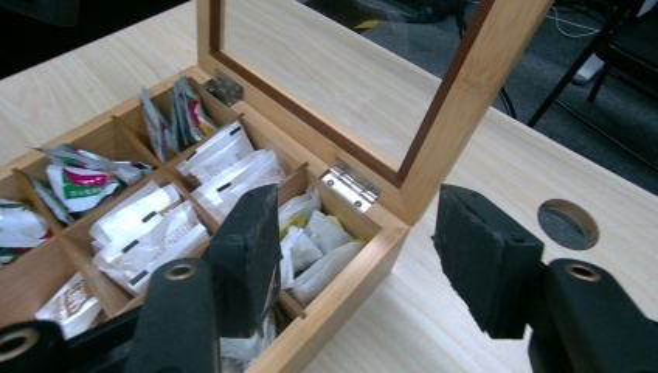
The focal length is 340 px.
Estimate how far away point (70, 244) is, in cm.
19.7
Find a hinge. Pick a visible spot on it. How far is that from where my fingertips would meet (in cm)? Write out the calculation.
Where the fingertips would meet: at (355, 205), depth ~ 11.2 cm
Hinge: at (348, 182), depth ~ 22.1 cm
Ahead = object depth - fingertip depth = 22.1 - 11.2 = 10.9 cm
Right of the fingertips ~ 0.4 cm
Down from the fingertips ~ -0.9 cm
Total distance = sqrt(ahead**2 + right**2 + down**2) = sqrt(10.9**2 + 0.4**2 + (-0.9)**2) = 10.9 cm
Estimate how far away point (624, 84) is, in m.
1.336
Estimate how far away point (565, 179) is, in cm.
31.7
